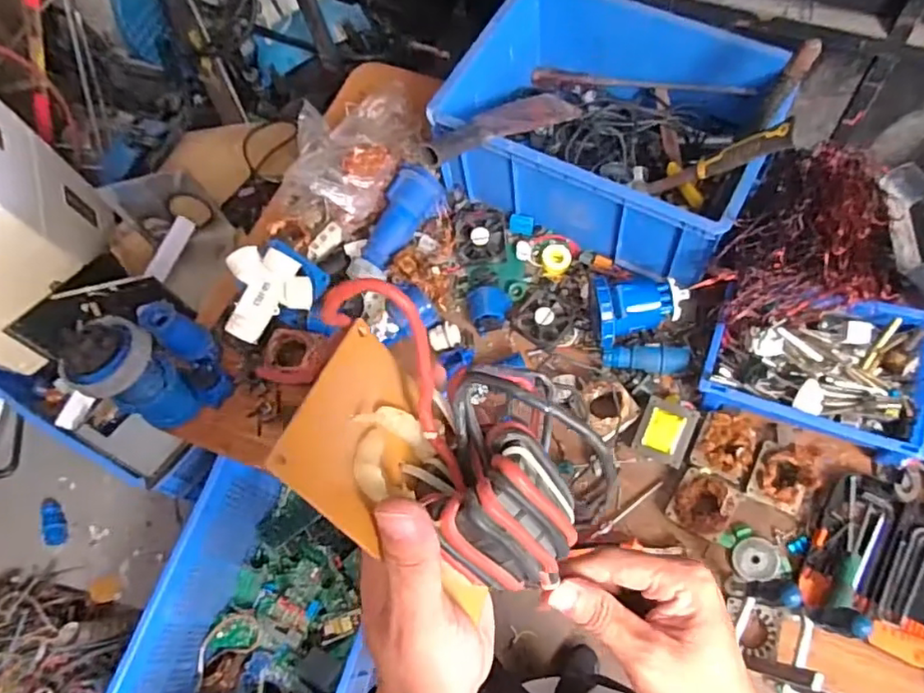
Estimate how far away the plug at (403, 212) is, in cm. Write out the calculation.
Endpoints: (437, 173), (360, 257)
Real size ≈ 18.6 cm
Size in the image = √((437 - 360)² + (257 - 173)²) = 114 px
Focal length ≈ 590 px
Depth = focal length · real size / size in the image = 590 · 18.6 / 114 = 96.3 cm
